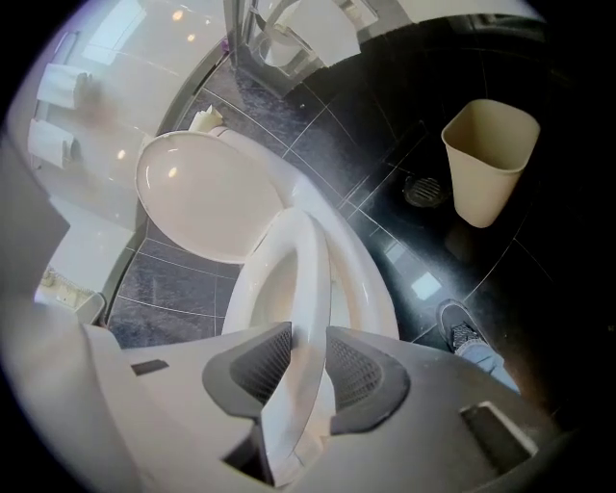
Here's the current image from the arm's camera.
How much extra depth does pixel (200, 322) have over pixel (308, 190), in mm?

92

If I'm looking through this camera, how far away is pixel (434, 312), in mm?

374

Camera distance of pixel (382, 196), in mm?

640

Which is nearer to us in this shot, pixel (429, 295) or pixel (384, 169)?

pixel (429, 295)

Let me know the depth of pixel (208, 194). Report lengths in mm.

334

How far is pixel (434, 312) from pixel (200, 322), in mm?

867

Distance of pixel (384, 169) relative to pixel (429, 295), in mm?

640

